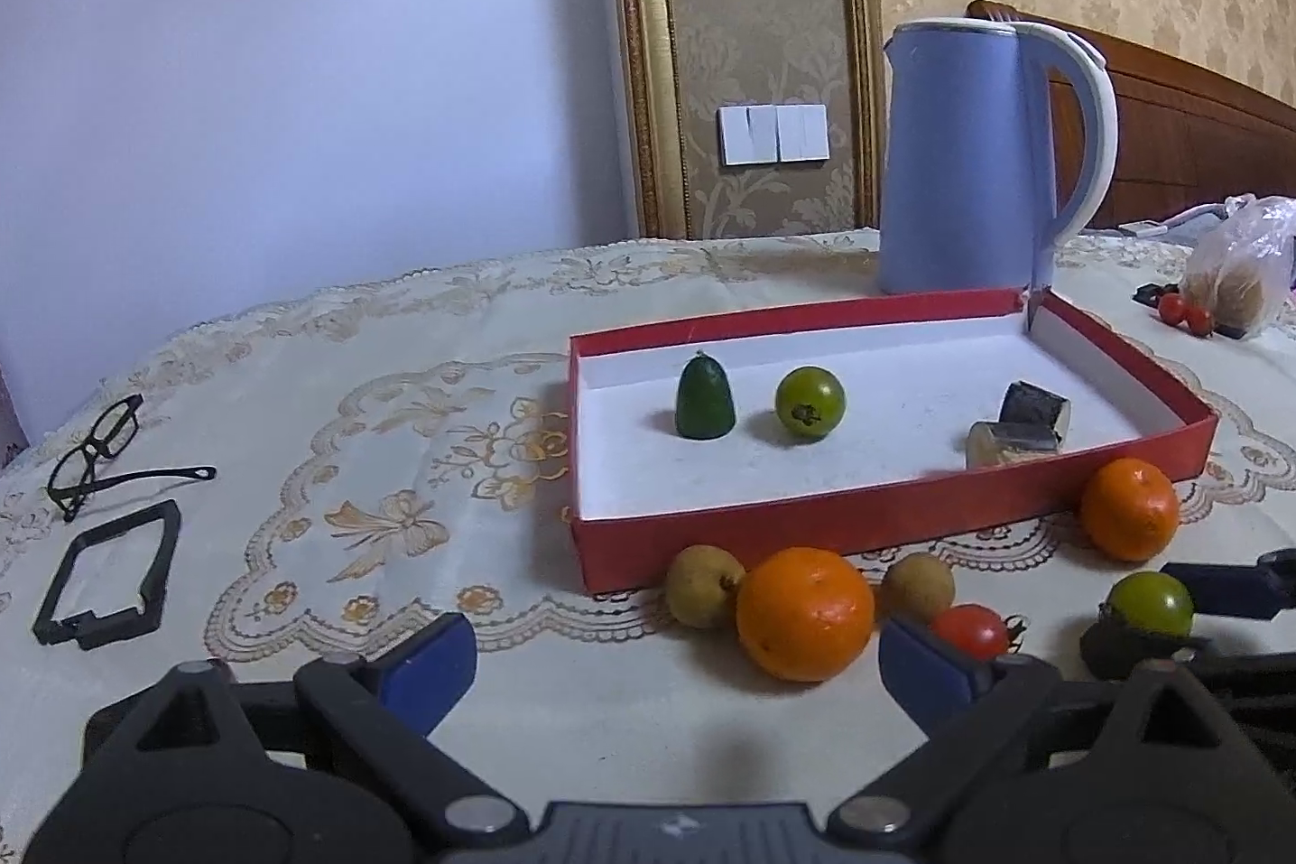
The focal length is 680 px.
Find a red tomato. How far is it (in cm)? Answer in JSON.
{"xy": [976, 629], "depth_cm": 18.9}
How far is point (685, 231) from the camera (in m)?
0.946
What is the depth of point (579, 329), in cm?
49.4
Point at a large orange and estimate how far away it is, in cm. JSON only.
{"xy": [805, 605], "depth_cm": 19.2}
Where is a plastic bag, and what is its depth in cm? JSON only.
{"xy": [1236, 275], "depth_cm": 39.0}
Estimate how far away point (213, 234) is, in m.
0.821
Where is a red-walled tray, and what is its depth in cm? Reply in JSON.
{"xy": [925, 365], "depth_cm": 39.1}
